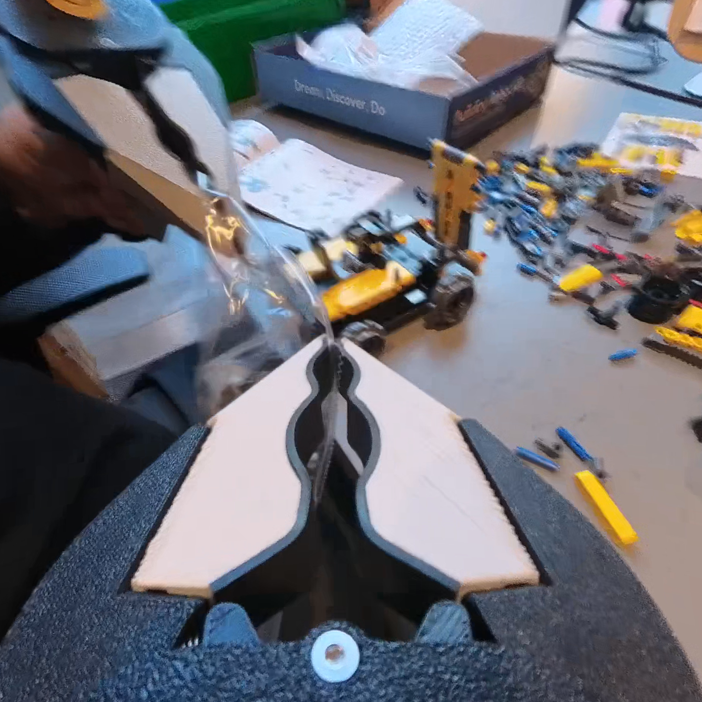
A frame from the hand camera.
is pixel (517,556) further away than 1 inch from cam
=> Yes
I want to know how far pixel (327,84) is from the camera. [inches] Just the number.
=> 21.2
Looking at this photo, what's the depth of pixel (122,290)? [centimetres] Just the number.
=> 44.3
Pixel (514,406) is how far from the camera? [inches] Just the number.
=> 10.7
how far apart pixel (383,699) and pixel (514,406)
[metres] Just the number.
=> 0.249
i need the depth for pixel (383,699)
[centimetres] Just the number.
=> 4.5
